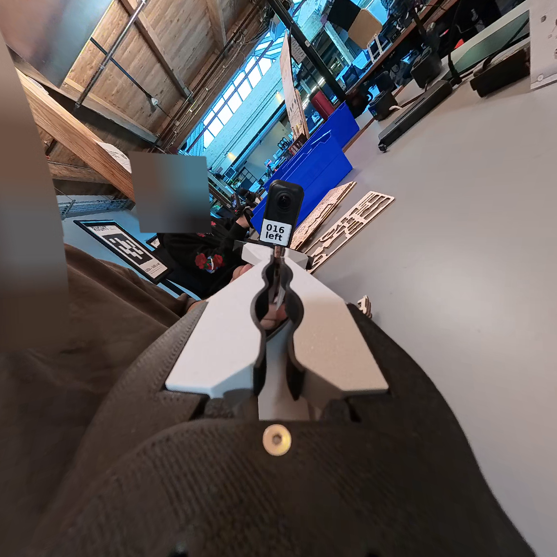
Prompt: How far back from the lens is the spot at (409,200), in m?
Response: 0.287 m

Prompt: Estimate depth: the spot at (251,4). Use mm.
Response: 4652 mm

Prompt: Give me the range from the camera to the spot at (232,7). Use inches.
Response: 169.5 in

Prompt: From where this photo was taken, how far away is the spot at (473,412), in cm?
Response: 11.5 cm

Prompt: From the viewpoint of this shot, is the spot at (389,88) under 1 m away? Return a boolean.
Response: true

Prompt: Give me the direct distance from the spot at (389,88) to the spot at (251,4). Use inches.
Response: 252.4 in

